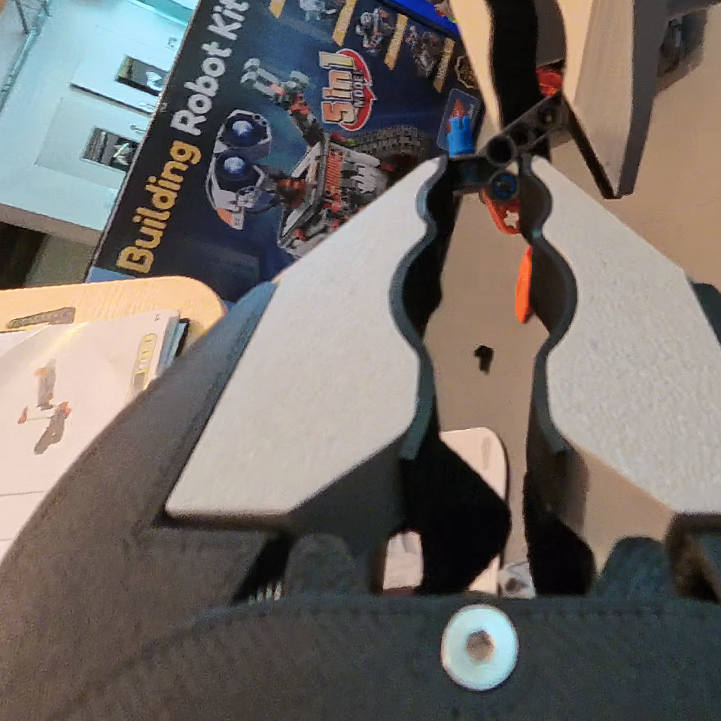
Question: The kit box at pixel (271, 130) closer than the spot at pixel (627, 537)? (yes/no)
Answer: No

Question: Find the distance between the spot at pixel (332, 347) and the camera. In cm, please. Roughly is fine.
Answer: 9 centimetres

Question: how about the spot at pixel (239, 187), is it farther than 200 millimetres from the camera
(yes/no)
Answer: Yes

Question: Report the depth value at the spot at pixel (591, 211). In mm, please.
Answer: 102 millimetres

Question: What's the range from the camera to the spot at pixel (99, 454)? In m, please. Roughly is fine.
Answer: 0.08 metres

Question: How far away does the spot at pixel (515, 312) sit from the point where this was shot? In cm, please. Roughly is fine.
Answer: 36 centimetres

